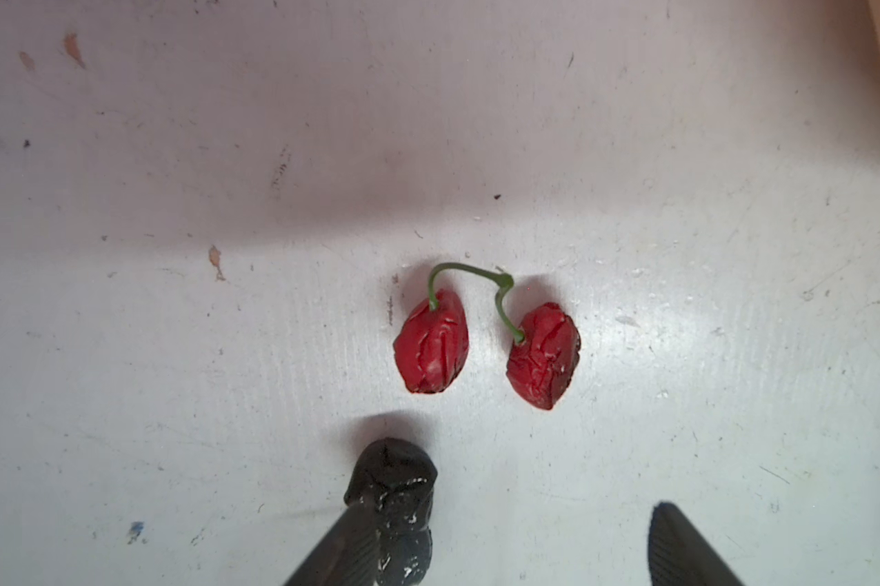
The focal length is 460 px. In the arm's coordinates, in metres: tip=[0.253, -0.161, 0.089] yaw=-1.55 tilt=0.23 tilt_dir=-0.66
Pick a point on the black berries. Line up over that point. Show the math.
Black berries: pixel (394, 509)
Spot straight below the gripper: (471, 352)
Gap right in the picture ≈ -0.030 m
Gap up in the picture ≈ -0.043 m
Picture right, in the arm's axes = (cos(yaw), sin(yaw)) = (cos(-1.55), sin(-1.55)) = (0.021, -1.000)
Picture up, in the arm's axes = (-sin(yaw), cos(yaw)) = (1.000, 0.021)
Move = gap right × picture right + gap up × picture up = -0.030 × (0.021, -1.000) + (-0.043) × (1.000, 0.021) = (-0.044, 0.029) m
Goal = tip + move = (0.253, -0.161) + (-0.044, 0.029) = (0.209, -0.132) m
Distance to move = √((-0.044)² + 0.029²) = 0.053 m
Lined up before moving (within 0.02 m)? 0.053 ≥ 0.02, so no
